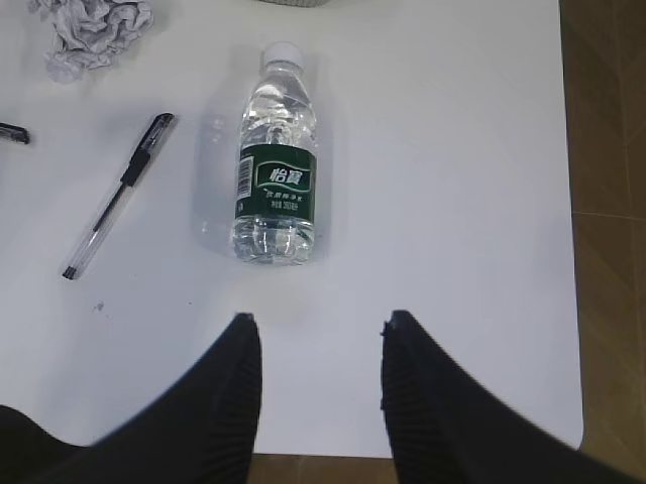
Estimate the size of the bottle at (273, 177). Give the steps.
True size ~ 17.8 cm
Edges: (271, 262), (278, 42)
Apparent size = sqrt((278 - 271)**2 + (262 - 42)**2) = 220 px
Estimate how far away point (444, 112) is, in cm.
45.5
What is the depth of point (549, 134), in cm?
46.3
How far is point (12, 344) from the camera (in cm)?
36.0
